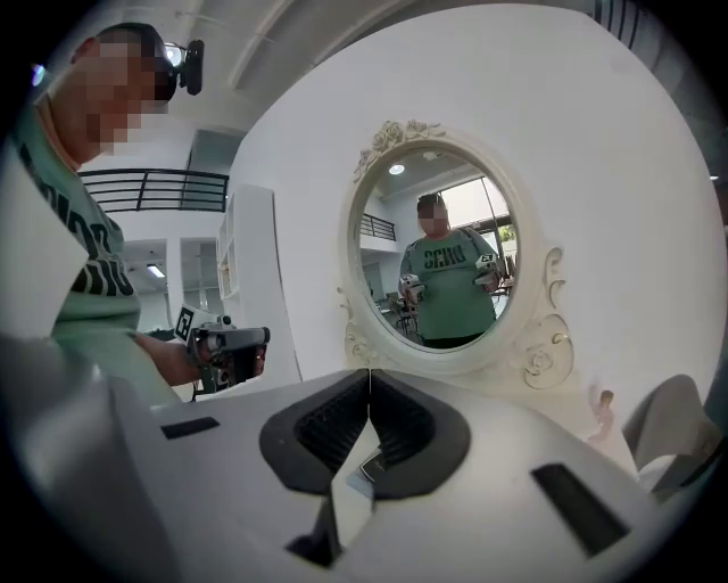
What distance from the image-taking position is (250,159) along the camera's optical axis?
58.15 inches

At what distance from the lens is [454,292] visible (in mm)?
415

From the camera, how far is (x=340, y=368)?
68.3cm

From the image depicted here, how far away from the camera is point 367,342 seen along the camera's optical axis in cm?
57.4

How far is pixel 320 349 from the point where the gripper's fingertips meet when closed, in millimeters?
750

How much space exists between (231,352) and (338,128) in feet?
2.743

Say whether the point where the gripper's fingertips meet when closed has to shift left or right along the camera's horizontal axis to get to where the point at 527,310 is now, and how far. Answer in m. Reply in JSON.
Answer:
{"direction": "right", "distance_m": 0.330}

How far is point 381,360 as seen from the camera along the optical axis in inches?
21.45

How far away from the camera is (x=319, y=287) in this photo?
0.726m

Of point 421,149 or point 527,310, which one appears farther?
point 421,149

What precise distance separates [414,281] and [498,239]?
24.4 cm

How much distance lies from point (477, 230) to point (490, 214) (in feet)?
0.163

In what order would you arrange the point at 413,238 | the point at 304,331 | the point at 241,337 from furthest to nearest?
the point at 304,331 → the point at 413,238 → the point at 241,337

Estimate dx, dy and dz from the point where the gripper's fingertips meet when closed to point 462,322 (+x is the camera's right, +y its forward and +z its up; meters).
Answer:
(0.252, 0.298, -0.040)

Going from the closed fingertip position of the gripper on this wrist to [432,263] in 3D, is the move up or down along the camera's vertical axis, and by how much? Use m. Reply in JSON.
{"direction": "up", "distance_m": 0.115}

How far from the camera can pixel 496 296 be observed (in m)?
0.343

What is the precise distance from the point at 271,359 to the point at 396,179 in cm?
106.0

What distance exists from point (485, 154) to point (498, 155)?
0.031m

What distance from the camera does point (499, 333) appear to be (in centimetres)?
30.8

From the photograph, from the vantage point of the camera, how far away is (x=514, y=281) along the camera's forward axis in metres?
0.300

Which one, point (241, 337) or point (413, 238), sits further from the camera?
point (413, 238)

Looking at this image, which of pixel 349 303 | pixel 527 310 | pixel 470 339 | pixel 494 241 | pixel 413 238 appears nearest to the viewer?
pixel 527 310

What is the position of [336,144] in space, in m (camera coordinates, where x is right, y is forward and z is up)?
(-0.126, 0.577, 0.579)

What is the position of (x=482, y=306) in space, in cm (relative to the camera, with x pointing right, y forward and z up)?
(27.8, 36.7, -4.9)

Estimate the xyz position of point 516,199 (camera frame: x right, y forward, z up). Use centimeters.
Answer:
(30.2, 26.0, 17.5)

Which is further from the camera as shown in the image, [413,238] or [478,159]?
[413,238]

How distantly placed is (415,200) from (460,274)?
24.3cm
